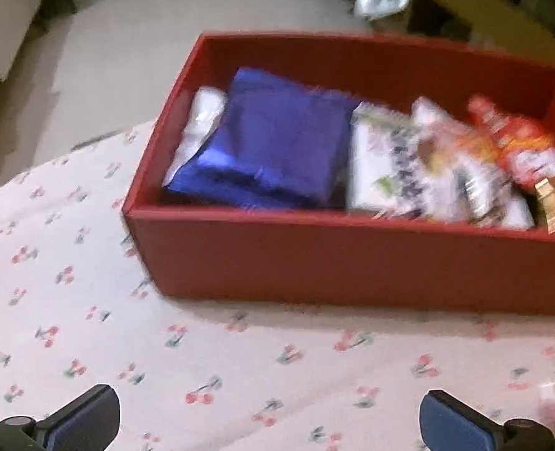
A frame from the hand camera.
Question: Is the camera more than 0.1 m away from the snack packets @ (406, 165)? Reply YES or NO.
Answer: YES

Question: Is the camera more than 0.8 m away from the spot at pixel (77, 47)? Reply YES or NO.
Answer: YES

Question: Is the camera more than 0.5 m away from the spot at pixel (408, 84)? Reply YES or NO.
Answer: NO

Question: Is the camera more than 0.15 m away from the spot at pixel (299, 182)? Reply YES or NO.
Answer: YES

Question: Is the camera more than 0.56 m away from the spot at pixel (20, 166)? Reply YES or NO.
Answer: YES

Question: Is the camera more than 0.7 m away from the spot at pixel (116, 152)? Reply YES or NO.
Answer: NO

